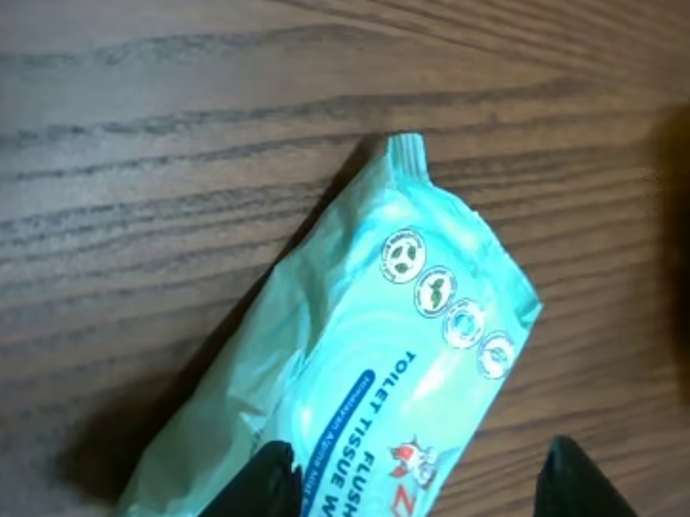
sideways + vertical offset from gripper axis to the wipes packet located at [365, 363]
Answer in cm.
You'd move 0.5 centimetres to the left and 2.1 centimetres down.
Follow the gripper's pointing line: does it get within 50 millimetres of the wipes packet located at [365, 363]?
yes
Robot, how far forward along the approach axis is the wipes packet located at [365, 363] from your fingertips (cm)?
Estimated 5.8 centimetres.
